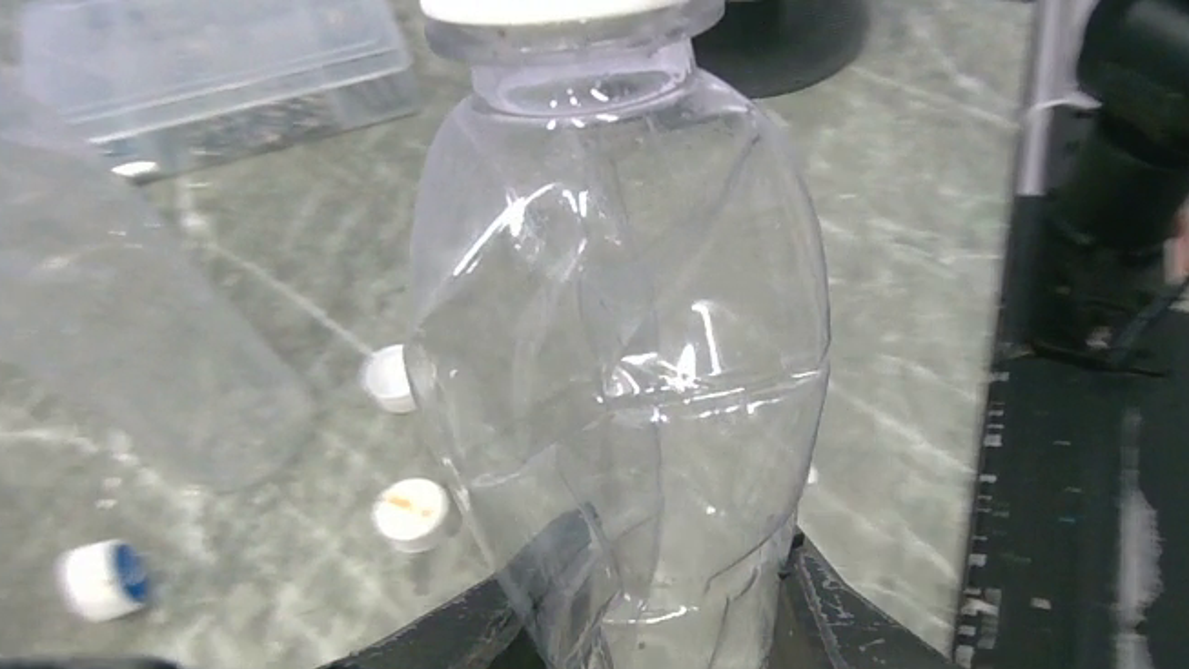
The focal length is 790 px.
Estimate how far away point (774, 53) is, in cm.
51.2
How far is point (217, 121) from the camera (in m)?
0.44
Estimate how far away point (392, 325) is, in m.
0.40
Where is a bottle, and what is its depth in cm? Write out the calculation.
Position in the image: (81, 296)
Edge pixels: (17, 365), (157, 219)
Size in pixels = sqrt((157 - 17)^2 + (365 - 219)^2) = 202 px
Actual size ≈ 6.6 cm
Distance from the camera = focal length * actual size / size in pixels = 790 * 6.6 / 202 = 25.8 cm
